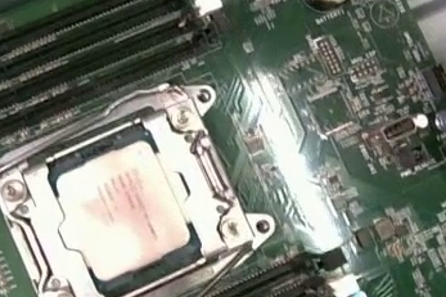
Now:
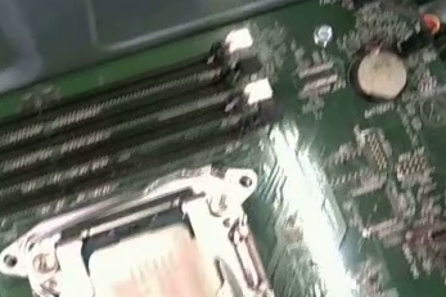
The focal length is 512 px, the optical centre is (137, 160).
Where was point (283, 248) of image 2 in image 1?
[245, 157]
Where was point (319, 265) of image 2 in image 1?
[281, 170]
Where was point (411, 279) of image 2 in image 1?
[369, 176]
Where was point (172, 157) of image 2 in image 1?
[131, 78]
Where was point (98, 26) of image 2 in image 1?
out of view
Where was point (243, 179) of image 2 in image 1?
[202, 93]
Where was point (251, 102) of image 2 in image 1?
[202, 14]
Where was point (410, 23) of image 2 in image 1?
out of view
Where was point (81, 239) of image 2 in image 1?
[47, 165]
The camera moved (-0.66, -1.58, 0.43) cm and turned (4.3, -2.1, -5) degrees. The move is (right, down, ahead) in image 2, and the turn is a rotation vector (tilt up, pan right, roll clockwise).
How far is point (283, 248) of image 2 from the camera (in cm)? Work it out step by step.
In image 1: (245, 157)
Lens distortion: small
Without the rotation = (245, 157) rotated by (-4.3, 2.1, 5) degrees = (263, 206)
Disparity in y = 206 - 248 = -42 px
Pixels from centre = 206 - 160 = 46 px
Depth = (focal length * move down - pixels from centre * move ahead) / disparity = (512 * (-1.58) - 46 * 0.43) / (-42) = (-808.96 - 19.78) / (-42) = -828.74 / (-42) = 19.7 cm
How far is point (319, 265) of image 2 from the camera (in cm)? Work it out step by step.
In image 1: (281, 170)
Lens distortion: small
Without the rotation = (281, 170) rotated by (-4.3, 2.1, 5) degrees = (299, 222)
Disparity in y = 222 - 265 = -43 px
Pixels from centre = 222 - 160 = 62 px
Depth = (focal length * move down - pixels from centre * move ahead) / disparity = (512 * (-1.58) - 62 * 0.43) / (-43) = (-808.96 - 26.66) / (-43) = -835.62 / (-43) = 19.4 cm
